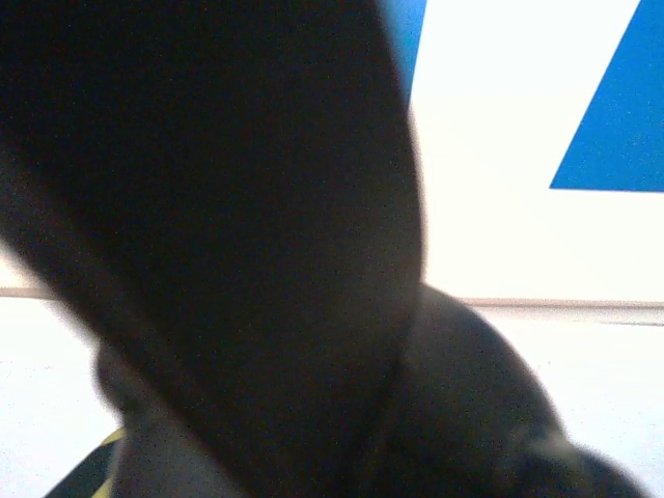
- I want the one farther from the camera, the surface at (501, 135) or the surface at (527, 236).
- the surface at (527, 236)
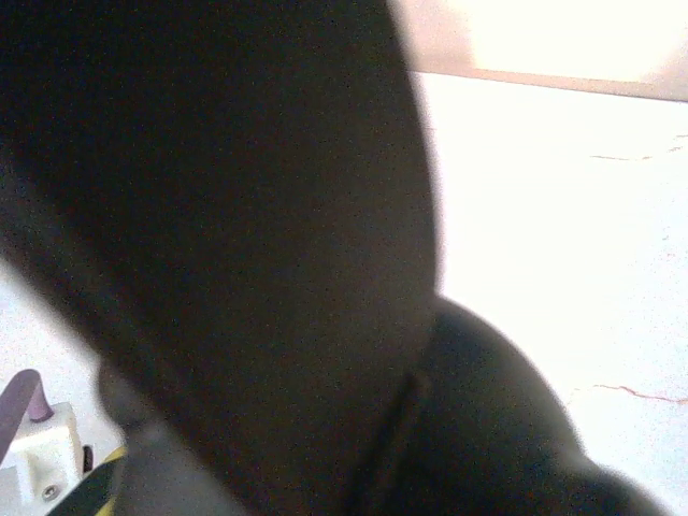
- I want the one farther from the camera, the surface at (616, 263) or the surface at (453, 177).
- the surface at (453, 177)
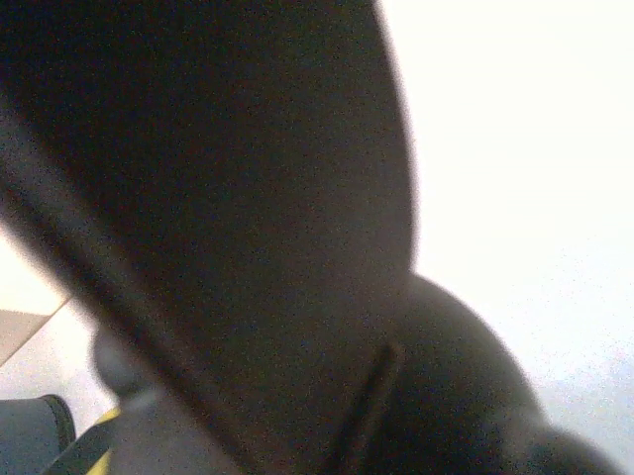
- I want the one farther from the camera, the surface at (443, 176) or the surface at (546, 389).
- the surface at (443, 176)
